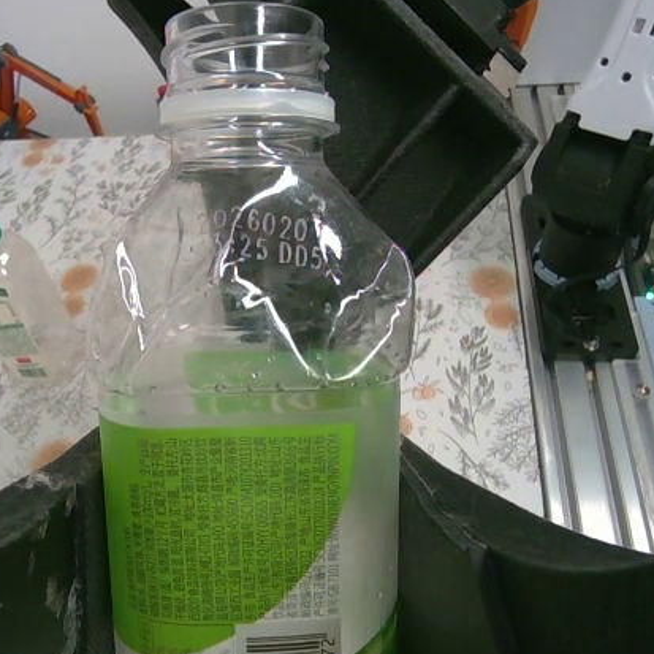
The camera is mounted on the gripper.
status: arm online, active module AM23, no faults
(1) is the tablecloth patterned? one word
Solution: Yes
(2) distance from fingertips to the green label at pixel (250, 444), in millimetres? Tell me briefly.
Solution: Estimated at 56mm.
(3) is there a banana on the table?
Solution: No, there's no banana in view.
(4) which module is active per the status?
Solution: module AM23
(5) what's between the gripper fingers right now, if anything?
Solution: a clear plastic bottle
